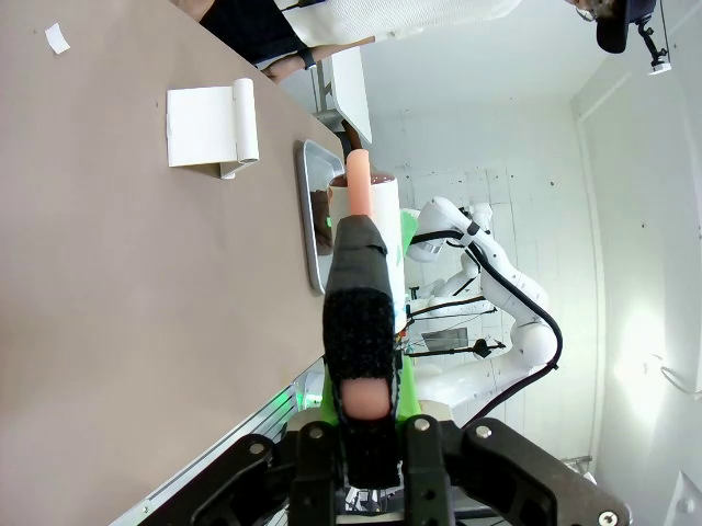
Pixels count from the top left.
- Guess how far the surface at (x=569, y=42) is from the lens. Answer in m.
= 2.5
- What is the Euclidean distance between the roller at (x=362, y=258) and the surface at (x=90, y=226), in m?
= 0.3
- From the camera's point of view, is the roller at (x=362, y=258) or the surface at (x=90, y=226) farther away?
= surface at (x=90, y=226)
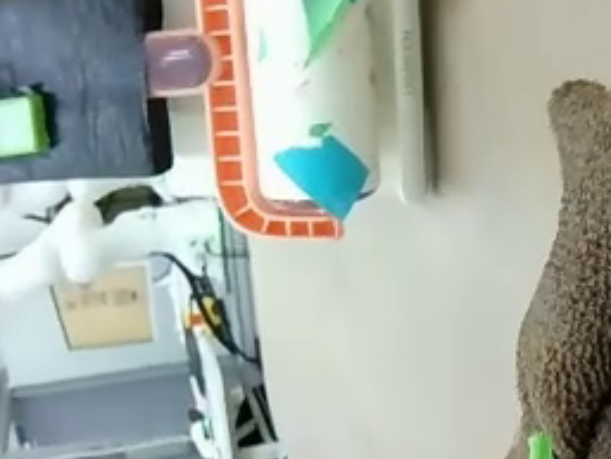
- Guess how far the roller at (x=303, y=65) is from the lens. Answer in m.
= 0.3
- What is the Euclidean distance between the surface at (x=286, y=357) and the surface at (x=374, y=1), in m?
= 0.4
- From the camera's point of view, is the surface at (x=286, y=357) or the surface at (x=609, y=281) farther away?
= surface at (x=286, y=357)
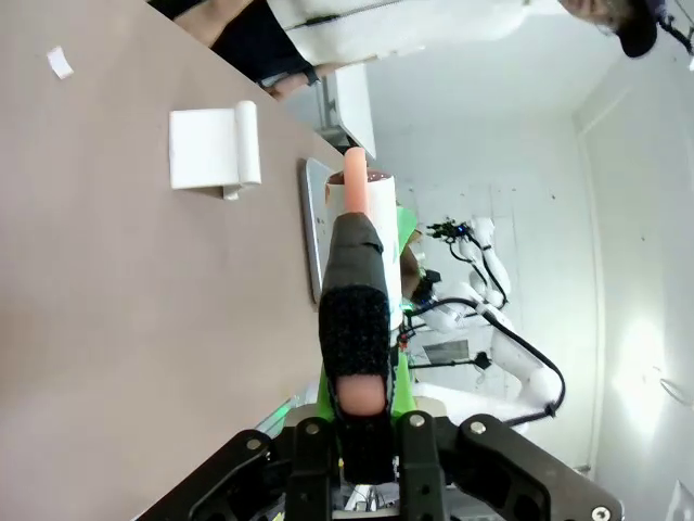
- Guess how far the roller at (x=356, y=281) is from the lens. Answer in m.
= 0.1
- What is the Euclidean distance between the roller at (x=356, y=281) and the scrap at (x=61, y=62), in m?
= 0.4
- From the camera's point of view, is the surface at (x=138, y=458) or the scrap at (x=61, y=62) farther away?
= surface at (x=138, y=458)
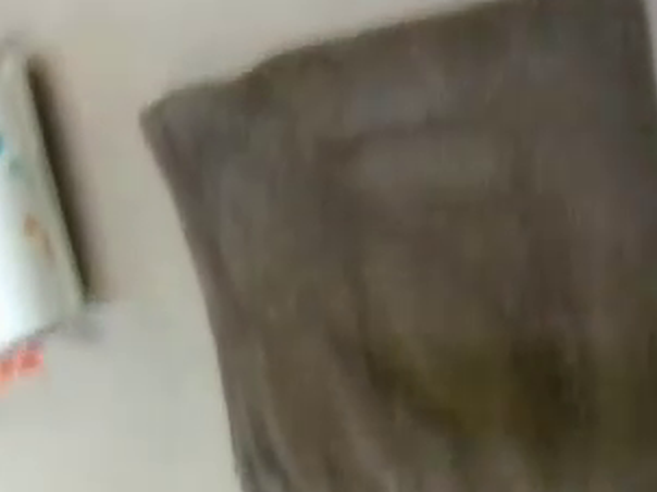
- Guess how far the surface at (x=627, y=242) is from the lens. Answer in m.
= 0.2
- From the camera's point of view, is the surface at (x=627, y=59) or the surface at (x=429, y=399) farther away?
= surface at (x=429, y=399)
